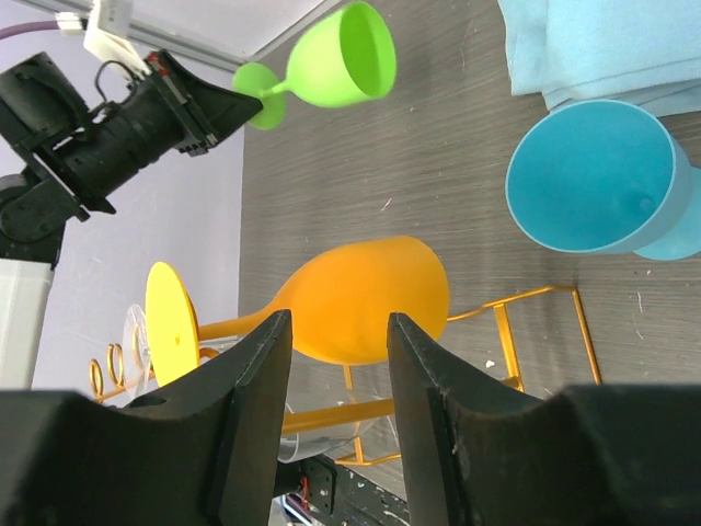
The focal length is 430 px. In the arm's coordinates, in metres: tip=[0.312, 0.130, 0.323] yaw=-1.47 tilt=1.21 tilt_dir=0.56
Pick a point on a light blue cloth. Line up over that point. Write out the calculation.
Light blue cloth: at (631, 52)
Spot straight below the gripper: (634, 319)
Offset right in the picture ≈ 0.030 m
Offset up in the picture ≈ 0.194 m
Picture right, in the arm's axes = (cos(yaw), sin(yaw)) = (cos(-1.47), sin(-1.47)) = (0.101, -0.995)
Picture up, in the arm's axes = (-sin(yaw), cos(yaw)) = (0.995, 0.101)
Move = offset right · picture right + offset up · picture up = 0.030 · (0.101, -0.995) + 0.194 · (0.995, 0.101) = (0.196, -0.010) m
Target = tip + move = (0.312, 0.130) + (0.196, -0.010) = (0.508, 0.120) m
Distance to move = √(0.196² + (-0.010)²) = 0.196 m
Lined up before the move (within 0.02 m)? 0.196 ≥ 0.02, so no
